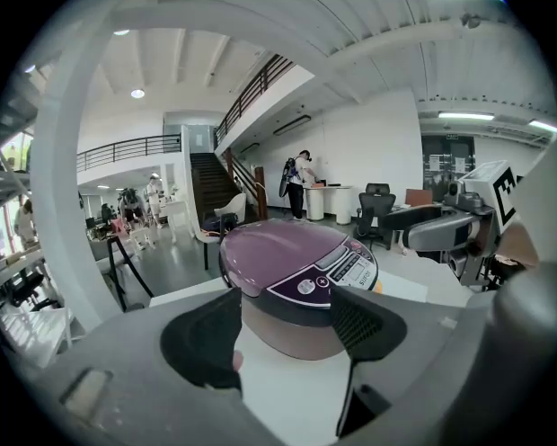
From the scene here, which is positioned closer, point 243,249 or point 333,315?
point 333,315

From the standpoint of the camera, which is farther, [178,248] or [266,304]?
[178,248]

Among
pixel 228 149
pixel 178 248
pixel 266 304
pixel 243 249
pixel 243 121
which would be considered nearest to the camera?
pixel 266 304

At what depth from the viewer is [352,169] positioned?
2410mm

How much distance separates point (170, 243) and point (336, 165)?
3.790m

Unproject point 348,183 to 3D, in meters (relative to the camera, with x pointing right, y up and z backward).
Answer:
(1.446, 0.817, -2.564)

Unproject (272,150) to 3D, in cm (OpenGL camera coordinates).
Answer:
(-19.2, 225.2, -391.2)

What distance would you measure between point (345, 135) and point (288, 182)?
61.23 inches

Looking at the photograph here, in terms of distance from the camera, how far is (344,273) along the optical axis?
0.165m

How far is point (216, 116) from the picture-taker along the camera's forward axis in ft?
13.850

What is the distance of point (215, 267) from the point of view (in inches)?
58.50

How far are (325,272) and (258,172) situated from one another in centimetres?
302.5

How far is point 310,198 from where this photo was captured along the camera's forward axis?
2.950 m

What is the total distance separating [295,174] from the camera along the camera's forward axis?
2.596 m

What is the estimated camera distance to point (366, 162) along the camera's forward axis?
2.154 meters

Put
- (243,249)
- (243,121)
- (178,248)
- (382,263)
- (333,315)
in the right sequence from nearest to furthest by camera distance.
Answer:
1. (333,315)
2. (243,249)
3. (382,263)
4. (178,248)
5. (243,121)

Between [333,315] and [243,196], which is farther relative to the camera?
[243,196]

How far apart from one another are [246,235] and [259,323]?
171mm

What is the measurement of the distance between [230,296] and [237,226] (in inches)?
42.91

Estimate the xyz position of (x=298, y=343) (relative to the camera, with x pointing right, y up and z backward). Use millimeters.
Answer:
(28, -174, -156)

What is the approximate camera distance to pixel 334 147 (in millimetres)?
2553

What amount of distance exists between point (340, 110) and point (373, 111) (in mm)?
686

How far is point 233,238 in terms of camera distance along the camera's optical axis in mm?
287
